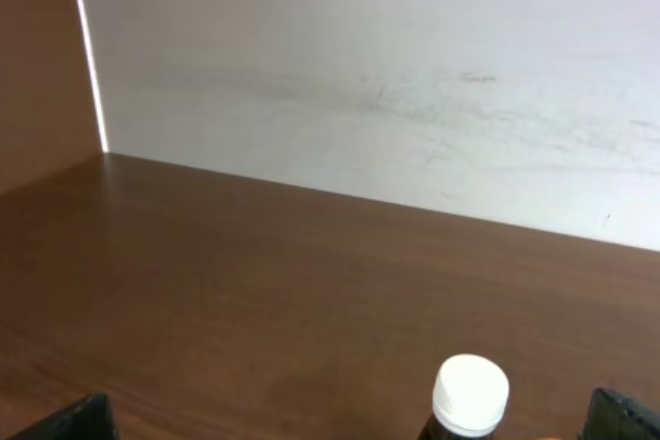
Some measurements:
I want to know how far the white cap near (470,391) is from the camera. Use centimetres.
=> ~20.0 centimetres
Looking at the white cap near (470,391), how wide is it (centimetres)?
=> ~2.9 centimetres
